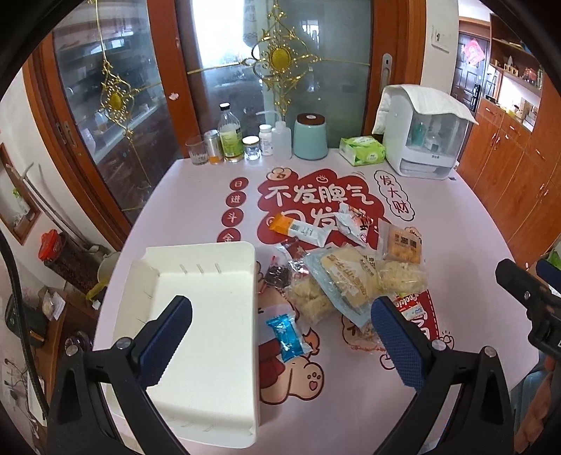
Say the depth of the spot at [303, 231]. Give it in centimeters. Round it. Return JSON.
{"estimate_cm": 46}
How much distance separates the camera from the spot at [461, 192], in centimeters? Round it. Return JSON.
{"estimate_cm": 55}
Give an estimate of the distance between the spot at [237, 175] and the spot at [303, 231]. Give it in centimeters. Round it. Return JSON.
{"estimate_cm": 31}
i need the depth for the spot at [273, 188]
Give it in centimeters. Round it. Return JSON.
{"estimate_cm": 58}
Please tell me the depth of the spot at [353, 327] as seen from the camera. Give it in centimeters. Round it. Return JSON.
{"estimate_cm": 34}
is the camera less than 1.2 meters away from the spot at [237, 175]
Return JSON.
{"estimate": true}
